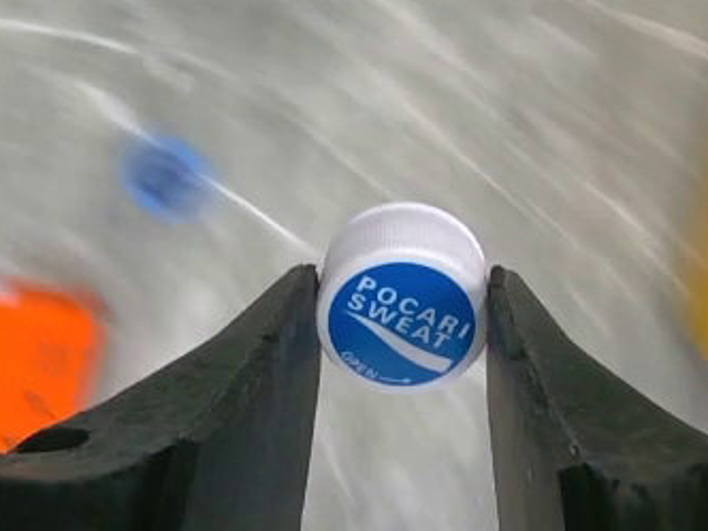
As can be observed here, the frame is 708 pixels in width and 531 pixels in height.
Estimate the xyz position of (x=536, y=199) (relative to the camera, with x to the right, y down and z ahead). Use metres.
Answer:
(0.086, -0.031, 0.391)

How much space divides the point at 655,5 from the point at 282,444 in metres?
0.330

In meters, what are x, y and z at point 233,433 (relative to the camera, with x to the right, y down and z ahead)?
(-0.012, 0.017, 0.090)

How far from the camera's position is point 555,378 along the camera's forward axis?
0.305ft

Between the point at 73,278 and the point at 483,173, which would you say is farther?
the point at 483,173

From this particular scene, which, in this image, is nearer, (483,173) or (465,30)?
(465,30)

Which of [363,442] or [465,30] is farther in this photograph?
[363,442]

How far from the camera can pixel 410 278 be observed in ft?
0.436

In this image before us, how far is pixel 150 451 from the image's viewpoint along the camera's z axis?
74mm

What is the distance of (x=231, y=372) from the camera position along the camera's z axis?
98 mm

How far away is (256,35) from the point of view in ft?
1.094

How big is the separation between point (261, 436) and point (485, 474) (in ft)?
1.164

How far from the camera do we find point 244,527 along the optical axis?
0.315 feet

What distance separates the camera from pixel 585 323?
422 mm

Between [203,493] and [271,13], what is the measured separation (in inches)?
11.03

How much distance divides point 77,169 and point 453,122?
15.7 cm

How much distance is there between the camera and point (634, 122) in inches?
15.37

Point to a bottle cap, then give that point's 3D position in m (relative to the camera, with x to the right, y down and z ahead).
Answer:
[401, 297], at (0.008, 0.005, 0.135)
